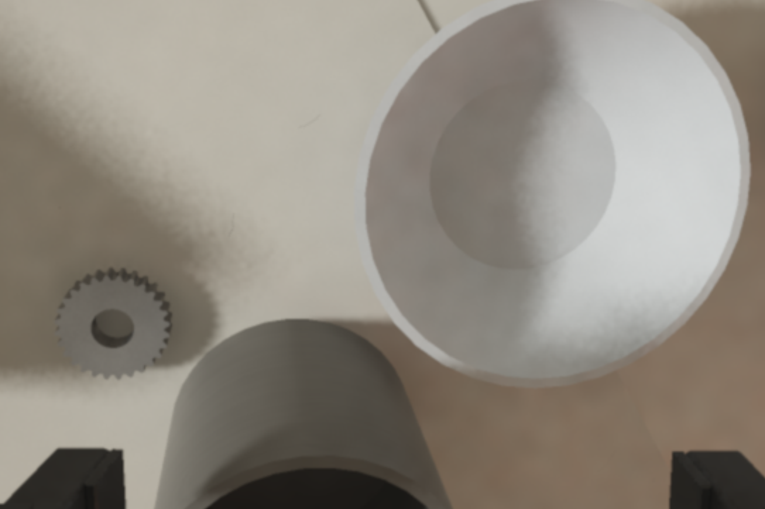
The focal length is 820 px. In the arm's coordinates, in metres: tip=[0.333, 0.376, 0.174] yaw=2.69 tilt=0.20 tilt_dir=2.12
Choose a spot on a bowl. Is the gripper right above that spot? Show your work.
Bowl: pixel (552, 185)
Going straight down, the gripper lands at: (341, 308)
Gap right in the image ≈ 0.066 m
Gap up in the image ≈ 0.039 m
Image right, in the arm's axes = (cos(yaw), sin(yaw)) = (cos(2.69), sin(2.69)) = (-0.900, 0.436)
Image up, in the arm's axes = (-sin(yaw), cos(yaw)) = (-0.436, -0.900)
Move = gap right * image right + gap up * image up = 0.066 * (-0.900, 0.436) + 0.039 * (-0.436, -0.900) = (-0.076, -0.006) m
Target = tip + move = (0.333, 0.376) + (-0.076, -0.006) = (0.257, 0.370) m
Distance to move = sqrt((-0.076)^2 + (-0.006)^2) = 0.076 m
Lined up (within 0.02 m)? 0.076 >= 0.02, so no
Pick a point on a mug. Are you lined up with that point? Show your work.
Mug: pixel (291, 423)
Going straight down, the gripper lands at: (341, 308)
Gap right in the image ≈ -0.019 m
Gap up in the image ≈ -0.002 m
Image right, in the arm's axes = (cos(yaw), sin(yaw)) = (cos(2.69), sin(2.69)) = (-0.900, 0.436)
Image up, in the arm's axes = (-sin(yaw), cos(yaw)) = (-0.436, -0.900)
Move = gap right * image right + gap up * image up = -0.019 * (-0.900, 0.436) + (-0.002) * (-0.436, -0.900) = (0.018, -0.006) m
Target = tip + move = (0.333, 0.376) + (0.018, -0.006) = (0.351, 0.370) m
Distance to move = sqrt(0.018^2 + (-0.006)^2) = 0.019 m
Lined up (within 0.02 m)? 0.019 < 0.02, so yes
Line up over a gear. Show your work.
Gear: pixel (106, 347)
Going straight down, the gripper lands at: (341, 308)
Gap right in the image ≈ -0.071 m
Gap up in the image ≈ -0.005 m
Image right, in the arm's axes = (cos(yaw), sin(yaw)) = (cos(2.69), sin(2.69)) = (-0.900, 0.436)
Image up, in the arm's axes = (-sin(yaw), cos(yaw)) = (-0.436, -0.900)
Move = gap right * image right + gap up * image up = -0.071 * (-0.900, 0.436) + (-0.005) * (-0.436, -0.900) = (0.066, -0.026) m
Target = tip + move = (0.333, 0.376) + (0.066, -0.026) = (0.399, 0.350) m
Distance to move = sqrt(0.066^2 + (-0.026)^2) = 0.071 m
Lined up before the move (within 0.02 m)? 0.071 >= 0.02, so no
